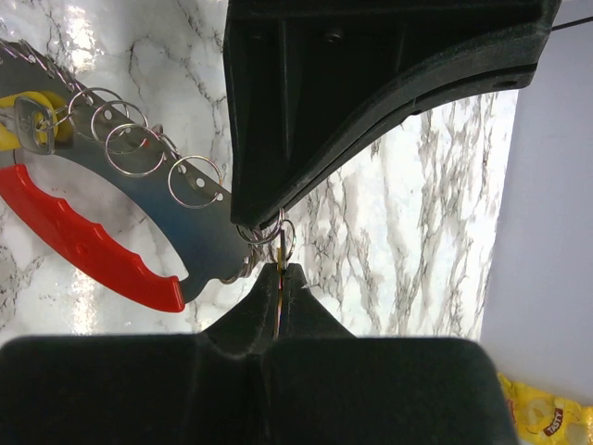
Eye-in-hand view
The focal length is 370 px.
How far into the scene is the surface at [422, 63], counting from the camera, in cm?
10.0
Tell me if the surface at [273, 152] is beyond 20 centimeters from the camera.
no
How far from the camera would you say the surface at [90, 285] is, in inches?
8.7
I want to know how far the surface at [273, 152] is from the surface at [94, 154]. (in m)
0.078
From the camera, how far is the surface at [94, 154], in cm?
15.2
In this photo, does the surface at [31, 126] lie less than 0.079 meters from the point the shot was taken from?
no
